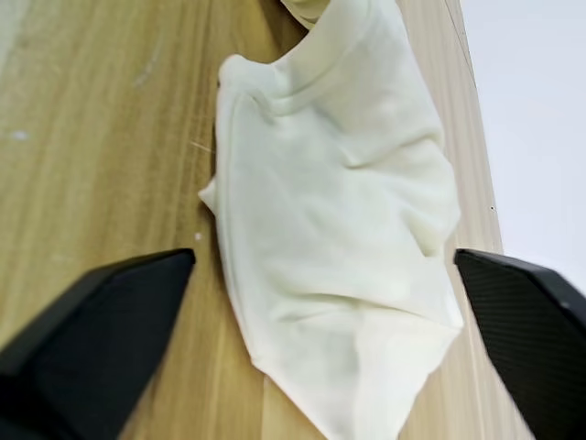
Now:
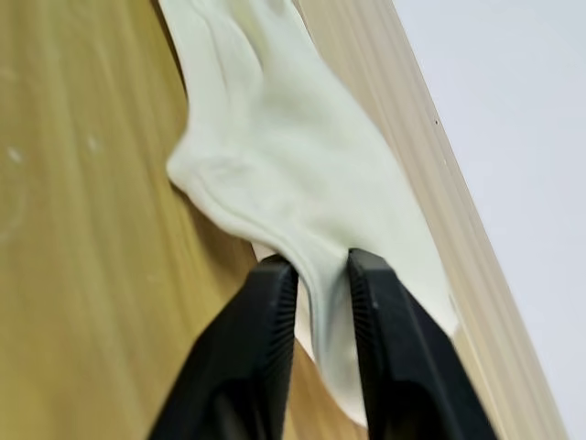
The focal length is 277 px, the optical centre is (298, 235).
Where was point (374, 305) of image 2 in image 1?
on the gripper
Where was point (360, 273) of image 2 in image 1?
on the gripper
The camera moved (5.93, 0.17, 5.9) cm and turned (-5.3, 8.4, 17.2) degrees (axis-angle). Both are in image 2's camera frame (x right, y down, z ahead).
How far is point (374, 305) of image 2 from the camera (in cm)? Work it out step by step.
Same point in image 1: it moves with the camera, so can't triangulate
Estimated depth ~ 6.3 cm
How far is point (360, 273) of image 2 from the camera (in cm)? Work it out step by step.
Same point in image 1: it moves with the camera, so can't triangulate
Estimated depth ~ 7.1 cm
